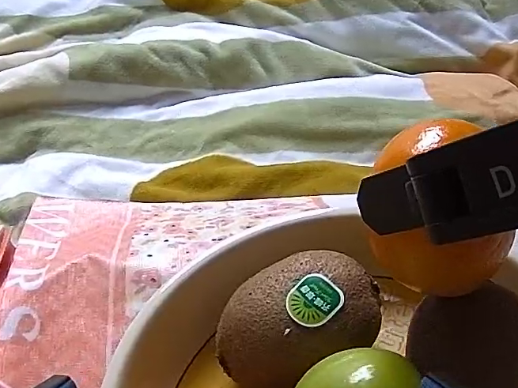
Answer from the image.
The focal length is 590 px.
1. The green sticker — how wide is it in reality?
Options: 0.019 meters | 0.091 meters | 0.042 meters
0.019 meters
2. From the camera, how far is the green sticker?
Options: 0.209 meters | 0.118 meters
0.209 meters
